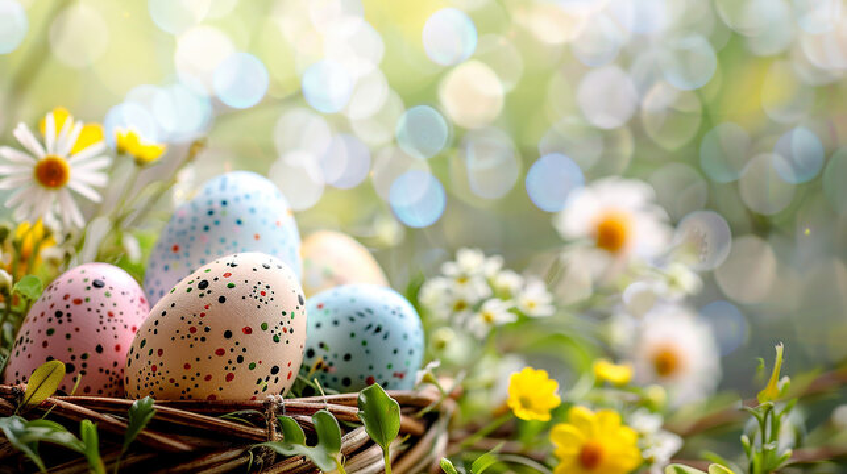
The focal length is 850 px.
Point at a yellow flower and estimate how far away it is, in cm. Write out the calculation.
Position in the image: (83, 133)
Edge pixels: (41, 119), (102, 140)
Span in pixels = sqrt((102 - 41)**2 + (140 - 119)**2) = 65 px
Actual span ~ 2.0 cm
Depth = focal length * actual span / span in pixels = 850 * 2.0 / 65 = 26.2 cm
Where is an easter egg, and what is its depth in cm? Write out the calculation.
Position in the image: (221, 333)
Edge pixels: (125, 383), (302, 292)
Span in pixels = sqrt((302 - 125)**2 + (383 - 292)**2) = 199 px
Actual span ~ 5.3 cm
Depth = focal length * actual span / span in pixels = 850 * 5.3 / 199 = 22.6 cm
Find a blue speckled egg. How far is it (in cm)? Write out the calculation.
Position in the image: (223, 229)
Edge pixels: (148, 262), (287, 202)
Span in pixels = sqrt((287 - 148)**2 + (262 - 202)**2) = 151 px
Actual span ~ 4.8 cm
Depth = focal length * actual span / span in pixels = 850 * 4.8 / 151 = 27.0 cm
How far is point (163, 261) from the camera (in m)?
0.27
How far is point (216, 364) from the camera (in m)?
0.22
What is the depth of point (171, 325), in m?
0.22
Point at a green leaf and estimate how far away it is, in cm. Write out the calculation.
Position in the image: (380, 415)
Edge pixels: (370, 386), (387, 448)
Span in pixels = sqrt((387 - 370)**2 + (448 - 386)**2) = 64 px
Actual span ~ 1.6 cm
Depth = focal length * actual span / span in pixels = 850 * 1.6 / 64 = 21.2 cm
